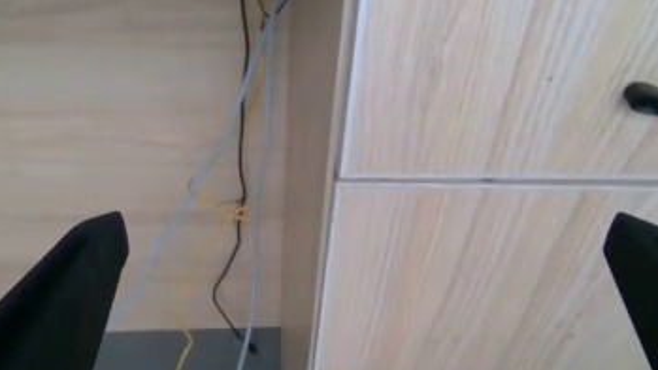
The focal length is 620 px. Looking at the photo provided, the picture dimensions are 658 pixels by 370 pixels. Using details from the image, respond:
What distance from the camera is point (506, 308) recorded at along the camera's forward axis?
1.595ft

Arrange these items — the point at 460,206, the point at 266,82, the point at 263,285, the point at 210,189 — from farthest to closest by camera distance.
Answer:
the point at 263,285 > the point at 210,189 > the point at 266,82 > the point at 460,206

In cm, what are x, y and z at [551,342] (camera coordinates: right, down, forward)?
(19.2, 13.8, 52.5)

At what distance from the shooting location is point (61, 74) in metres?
0.814

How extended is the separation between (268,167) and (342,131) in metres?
0.557

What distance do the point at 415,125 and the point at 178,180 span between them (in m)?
0.639

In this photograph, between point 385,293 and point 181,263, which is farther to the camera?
point 181,263

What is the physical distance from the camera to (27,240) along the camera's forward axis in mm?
1010

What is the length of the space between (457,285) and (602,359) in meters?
0.190

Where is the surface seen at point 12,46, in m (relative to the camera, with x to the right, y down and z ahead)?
(-0.395, -0.170, 0.788)

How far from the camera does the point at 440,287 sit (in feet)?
1.525

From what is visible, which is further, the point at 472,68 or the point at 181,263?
the point at 181,263

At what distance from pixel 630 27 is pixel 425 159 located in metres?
0.126

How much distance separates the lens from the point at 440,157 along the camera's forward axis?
37.5 cm

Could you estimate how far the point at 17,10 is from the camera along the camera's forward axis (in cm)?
75.9

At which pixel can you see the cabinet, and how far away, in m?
(515, 359), 0.543 m

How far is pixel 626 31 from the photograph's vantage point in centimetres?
32.4

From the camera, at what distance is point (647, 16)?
319 mm
